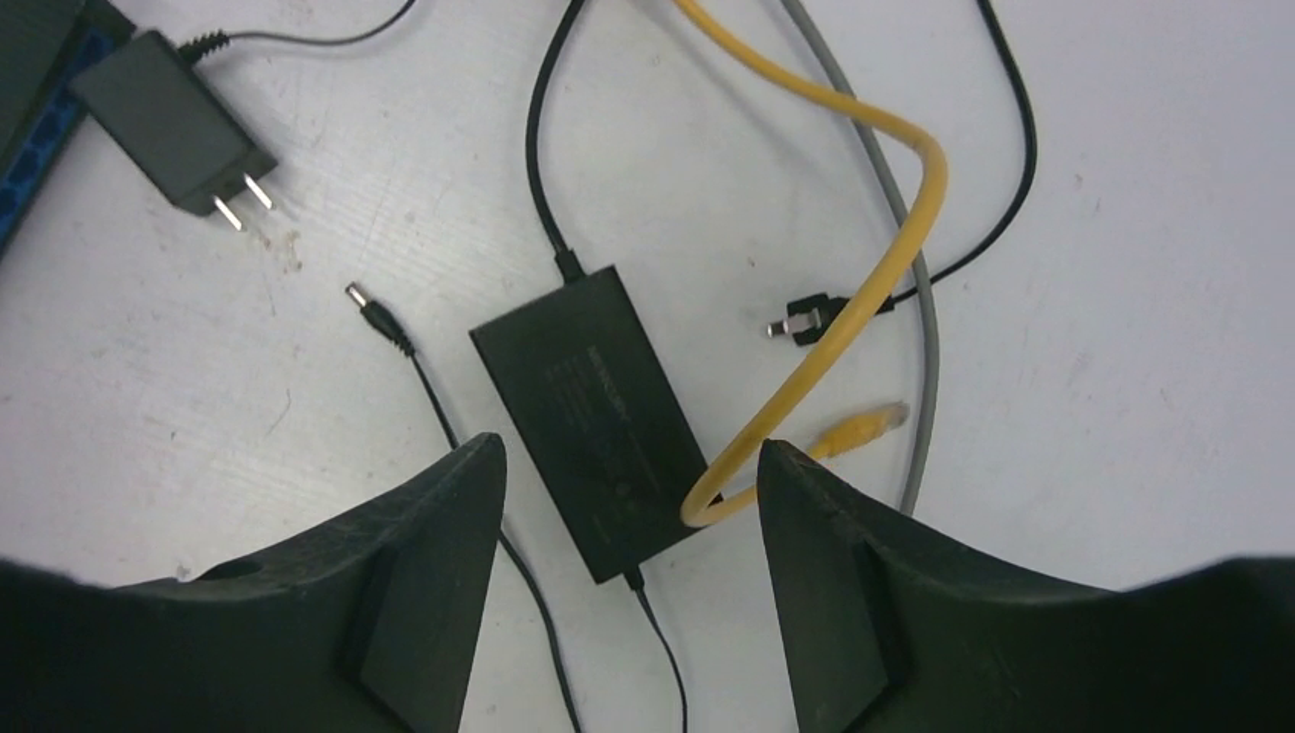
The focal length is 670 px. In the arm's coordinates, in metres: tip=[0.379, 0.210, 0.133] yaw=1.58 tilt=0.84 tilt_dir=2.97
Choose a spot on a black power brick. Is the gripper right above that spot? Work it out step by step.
Black power brick: at (596, 435)
Spot straight below the gripper: (583, 404)
Error right in the image ≈ 0.005 m
Error up in the image ≈ -0.012 m
Image right, in the arm's axes = (cos(yaw), sin(yaw)) = (cos(1.58), sin(1.58)) = (-0.009, 1.000)
Image up, in the arm's axes = (-sin(yaw), cos(yaw)) = (-1.000, -0.009)
Move = error right · image right + error up · image up = 0.005 · (-0.009, 1.000) + (-0.012) · (-1.000, -0.009) = (0.012, 0.005) m
Target = tip + move = (0.379, 0.210) + (0.012, 0.005) = (0.391, 0.215) m
Distance to move = √(0.012² + 0.005²) = 0.013 m
Lined up (within 0.02 m)? 0.013 < 0.02, so yes
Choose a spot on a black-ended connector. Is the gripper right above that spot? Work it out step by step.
Black-ended connector: at (802, 315)
Spot straight below the gripper: (583, 404)
Error right in the image ≈ 0.092 m
Error up in the image ≈ 0.032 m
Image right, in the arm's axes = (cos(yaw), sin(yaw)) = (cos(1.58), sin(1.58)) = (-0.009, 1.000)
Image up, in the arm's axes = (-sin(yaw), cos(yaw)) = (-1.000, -0.009)
Move = error right · image right + error up · image up = 0.092 · (-0.009, 1.000) + 0.032 · (-1.000, -0.009) = (-0.033, 0.092) m
Target = tip + move = (0.379, 0.210) + (-0.033, 0.092) = (0.346, 0.302) m
Distance to move = √((-0.033)² + 0.092²) = 0.098 m
Lined up (within 0.02 m)? 0.098 ≥ 0.02, so no
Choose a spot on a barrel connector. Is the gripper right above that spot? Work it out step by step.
Barrel connector: at (367, 303)
Spot straight below the gripper: (583, 404)
Error right in the image ≈ -0.079 m
Error up in the image ≈ 0.038 m
Image right, in the arm's axes = (cos(yaw), sin(yaw)) = (cos(1.58), sin(1.58)) = (-0.009, 1.000)
Image up, in the arm's axes = (-sin(yaw), cos(yaw)) = (-1.000, -0.009)
Move = error right · image right + error up · image up = -0.079 · (-0.009, 1.000) + 0.038 · (-1.000, -0.009) = (-0.037, -0.079) m
Target = tip + move = (0.379, 0.210) + (-0.037, -0.079) = (0.342, 0.131) m
Distance to move = √((-0.037)² + (-0.079)²) = 0.087 m
Lined up (within 0.02 m)? 0.087 ≥ 0.02, so no
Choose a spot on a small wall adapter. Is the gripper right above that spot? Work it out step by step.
Small wall adapter: at (167, 130)
Spot straight below the gripper: (583, 404)
Error right in the image ≈ -0.136 m
Error up in the image ≈ 0.093 m
Image right, in the arm's axes = (cos(yaw), sin(yaw)) = (cos(1.58), sin(1.58)) = (-0.009, 1.000)
Image up, in the arm's axes = (-sin(yaw), cos(yaw)) = (-1.000, -0.009)
Move = error right · image right + error up · image up = -0.136 · (-0.009, 1.000) + 0.093 · (-1.000, -0.009) = (-0.092, -0.137) m
Target = tip + move = (0.379, 0.210) + (-0.092, -0.137) = (0.287, 0.073) m
Distance to move = √((-0.092)² + (-0.137)²) = 0.165 m
Lined up (within 0.02 m)? 0.165 ≥ 0.02, so no
